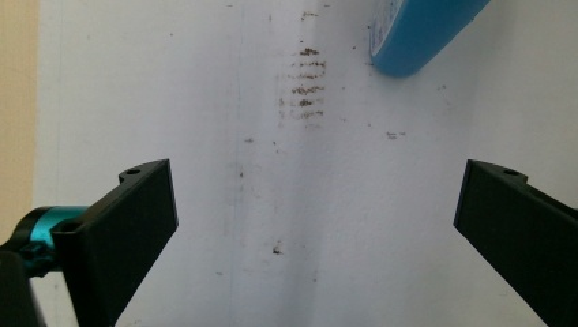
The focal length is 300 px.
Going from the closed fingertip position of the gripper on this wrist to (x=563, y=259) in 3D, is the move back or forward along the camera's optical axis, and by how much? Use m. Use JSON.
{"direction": "back", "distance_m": 0.051}

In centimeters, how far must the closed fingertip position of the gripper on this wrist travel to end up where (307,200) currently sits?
15.2

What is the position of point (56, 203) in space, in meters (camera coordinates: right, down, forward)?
(-0.228, 0.040, 0.287)

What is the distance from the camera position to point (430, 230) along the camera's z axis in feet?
0.835

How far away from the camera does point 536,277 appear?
6.9cm

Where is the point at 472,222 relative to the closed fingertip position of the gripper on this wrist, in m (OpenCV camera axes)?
(0.049, 0.012, -0.020)

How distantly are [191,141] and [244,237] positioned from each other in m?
0.101

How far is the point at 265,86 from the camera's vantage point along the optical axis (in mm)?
266

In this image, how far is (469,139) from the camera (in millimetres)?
251

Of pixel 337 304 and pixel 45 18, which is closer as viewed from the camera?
pixel 337 304

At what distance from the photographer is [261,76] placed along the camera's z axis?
26.6 cm

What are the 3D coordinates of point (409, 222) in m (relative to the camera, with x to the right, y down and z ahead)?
(0.104, 0.052, 0.256)

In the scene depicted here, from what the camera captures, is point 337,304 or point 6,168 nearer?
point 337,304

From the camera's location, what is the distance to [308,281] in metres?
0.264

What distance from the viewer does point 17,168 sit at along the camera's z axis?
296 mm

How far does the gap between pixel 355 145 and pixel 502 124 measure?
12.4 cm

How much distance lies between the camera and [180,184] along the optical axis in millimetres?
274

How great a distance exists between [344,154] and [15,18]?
1.150ft

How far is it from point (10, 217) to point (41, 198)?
4.3 cm

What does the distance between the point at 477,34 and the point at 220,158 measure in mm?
248

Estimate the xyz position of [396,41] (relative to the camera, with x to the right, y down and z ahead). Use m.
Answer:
(0.071, -0.080, 0.195)

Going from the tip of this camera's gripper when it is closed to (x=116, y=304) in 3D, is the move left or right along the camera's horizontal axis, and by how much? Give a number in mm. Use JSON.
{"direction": "left", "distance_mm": 48}

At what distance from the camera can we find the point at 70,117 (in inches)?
11.17

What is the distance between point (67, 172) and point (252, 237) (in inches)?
7.57

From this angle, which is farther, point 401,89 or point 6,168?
point 6,168
